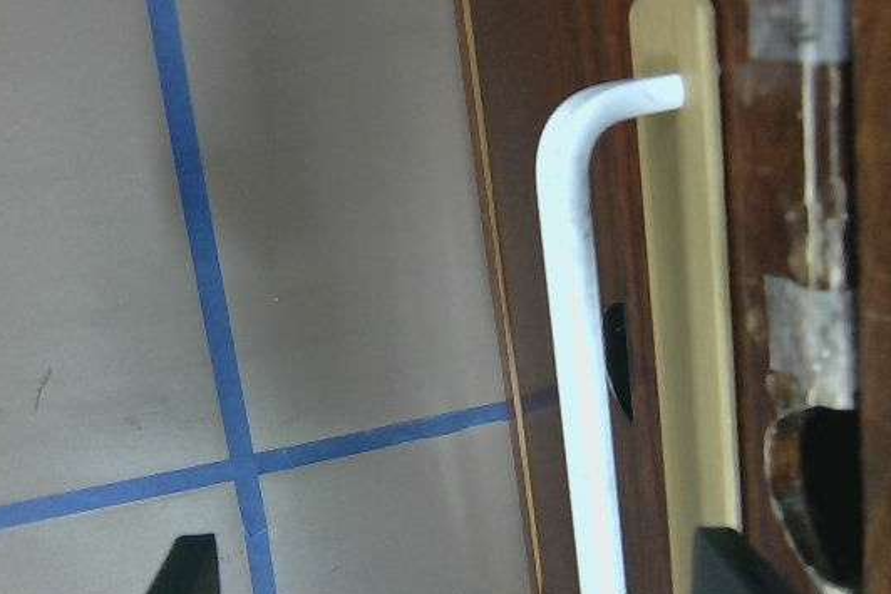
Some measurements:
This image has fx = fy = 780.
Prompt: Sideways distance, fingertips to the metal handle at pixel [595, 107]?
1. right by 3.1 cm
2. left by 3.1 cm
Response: 1.

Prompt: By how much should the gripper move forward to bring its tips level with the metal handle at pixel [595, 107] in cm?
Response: 1.4 cm

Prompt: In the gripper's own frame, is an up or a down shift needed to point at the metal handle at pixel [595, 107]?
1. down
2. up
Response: 2.

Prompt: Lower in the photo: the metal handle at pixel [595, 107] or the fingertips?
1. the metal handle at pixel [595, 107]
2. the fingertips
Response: 2.

